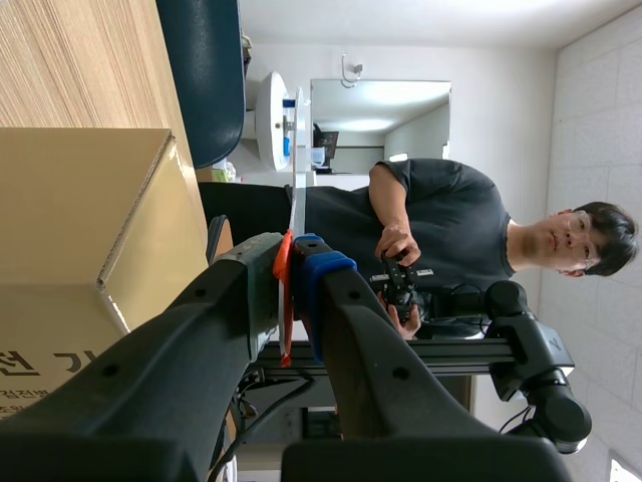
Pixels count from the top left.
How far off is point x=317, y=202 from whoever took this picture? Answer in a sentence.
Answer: From the lens, point x=317, y=202 is about 0.988 m away.
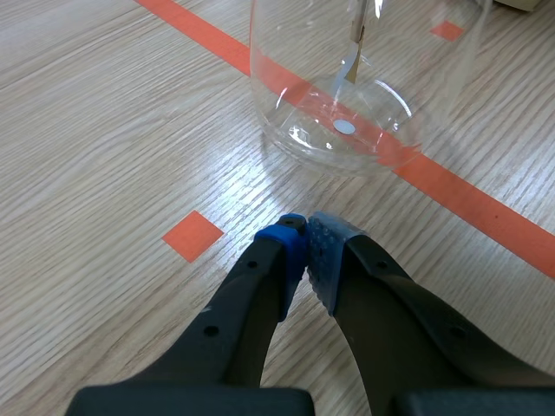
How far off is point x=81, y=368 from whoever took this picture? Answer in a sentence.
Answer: From the lens, point x=81, y=368 is about 0.124 m away.
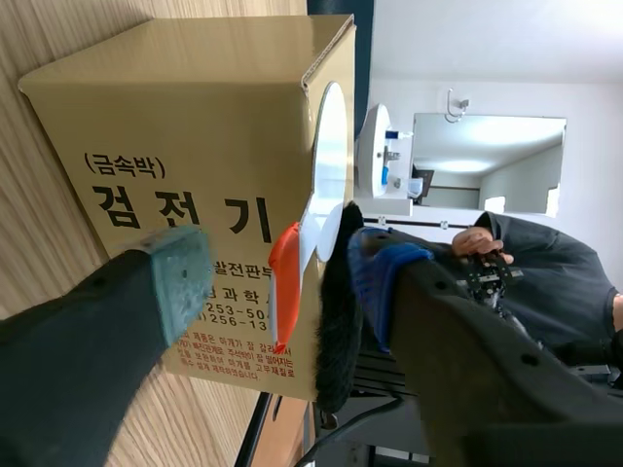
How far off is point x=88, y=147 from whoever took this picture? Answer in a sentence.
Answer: From the lens, point x=88, y=147 is about 0.135 m away.
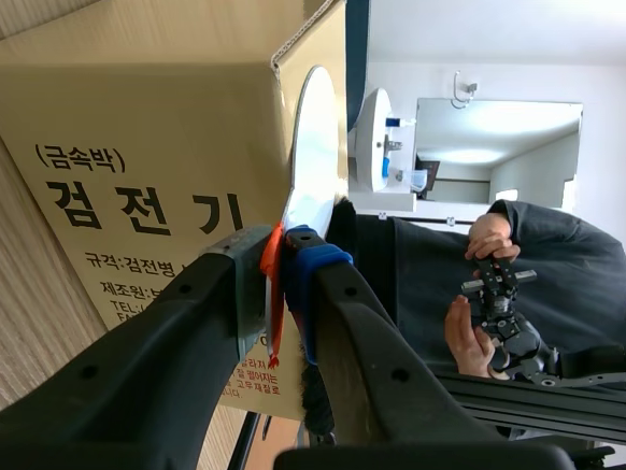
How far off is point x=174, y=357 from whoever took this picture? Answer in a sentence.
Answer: From the lens, point x=174, y=357 is about 0.075 m away.
